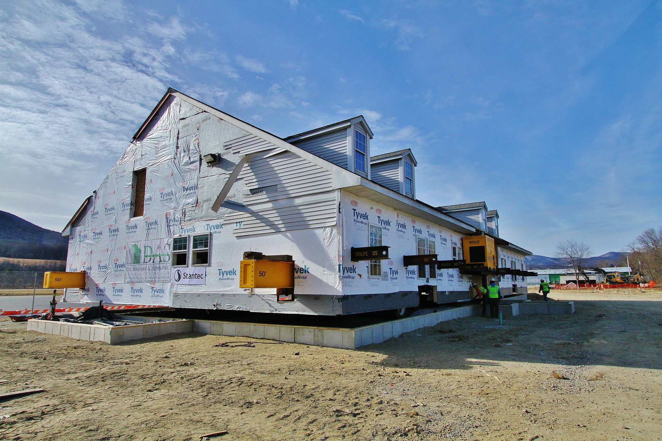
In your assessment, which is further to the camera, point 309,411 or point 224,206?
point 224,206

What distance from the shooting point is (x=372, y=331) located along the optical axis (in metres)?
9.71

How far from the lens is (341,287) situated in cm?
995

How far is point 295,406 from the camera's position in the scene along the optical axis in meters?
5.07

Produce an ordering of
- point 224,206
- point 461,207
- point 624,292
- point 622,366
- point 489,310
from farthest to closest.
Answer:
point 624,292, point 461,207, point 489,310, point 224,206, point 622,366

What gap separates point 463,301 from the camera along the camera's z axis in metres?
22.4

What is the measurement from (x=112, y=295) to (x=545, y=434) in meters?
16.8

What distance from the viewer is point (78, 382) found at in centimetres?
629

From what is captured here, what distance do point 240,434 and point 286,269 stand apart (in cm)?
635

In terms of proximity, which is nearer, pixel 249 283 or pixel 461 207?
pixel 249 283

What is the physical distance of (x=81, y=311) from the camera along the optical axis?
1583cm

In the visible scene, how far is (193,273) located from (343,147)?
6.85 meters

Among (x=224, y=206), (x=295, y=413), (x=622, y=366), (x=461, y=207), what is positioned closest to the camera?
(x=295, y=413)

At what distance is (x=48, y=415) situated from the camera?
4.67 m

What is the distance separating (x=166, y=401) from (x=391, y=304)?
8.43 m

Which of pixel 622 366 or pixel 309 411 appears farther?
pixel 622 366

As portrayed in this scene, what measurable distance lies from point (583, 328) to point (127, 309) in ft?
56.5

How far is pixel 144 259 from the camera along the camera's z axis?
49.3ft

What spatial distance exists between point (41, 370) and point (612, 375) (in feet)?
34.6

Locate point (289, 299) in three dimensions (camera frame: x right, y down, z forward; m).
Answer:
(-1.15, 2.21, 10.55)

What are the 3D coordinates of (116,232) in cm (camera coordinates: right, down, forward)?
(-937, 54, 1645)

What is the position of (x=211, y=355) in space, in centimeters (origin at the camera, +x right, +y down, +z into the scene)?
(-269, 304, 846)

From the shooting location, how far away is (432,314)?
13195mm
